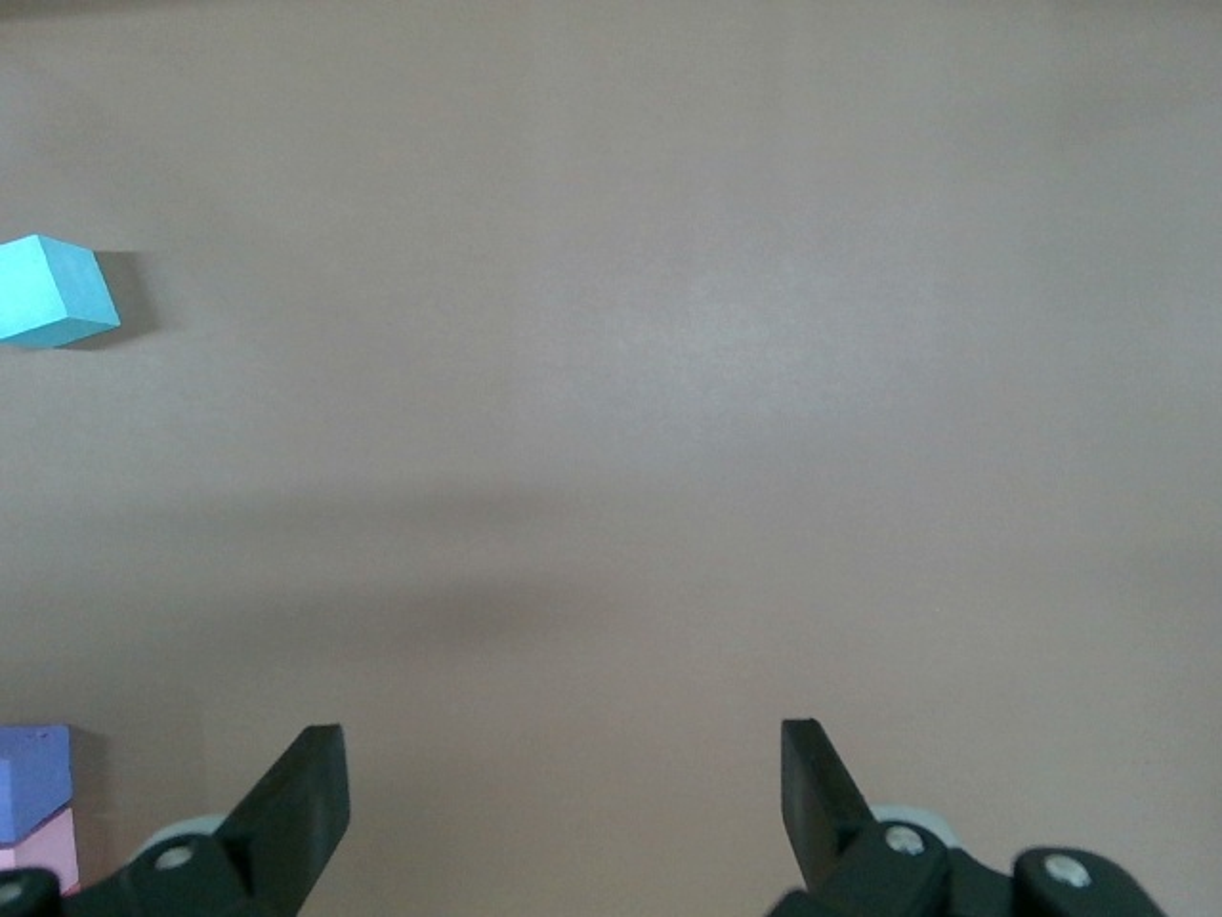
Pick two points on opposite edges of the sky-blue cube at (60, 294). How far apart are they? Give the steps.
Actual size ≈ 7.6 cm
Edges: (60, 241), (60, 344)
Size in pixels = 344 - 241 = 103 px
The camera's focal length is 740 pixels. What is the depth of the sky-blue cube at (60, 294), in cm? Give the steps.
Depth = focal length * actual size / size in pixels = 740 * 7.6 / 103 = 54.6 cm
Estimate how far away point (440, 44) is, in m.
0.564
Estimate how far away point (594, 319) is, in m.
0.581
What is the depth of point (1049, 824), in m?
0.619
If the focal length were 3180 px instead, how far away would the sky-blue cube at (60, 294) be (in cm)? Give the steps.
Depth = focal length * actual size / size in pixels = 3180 * 7.6 / 103 = 234.6 cm
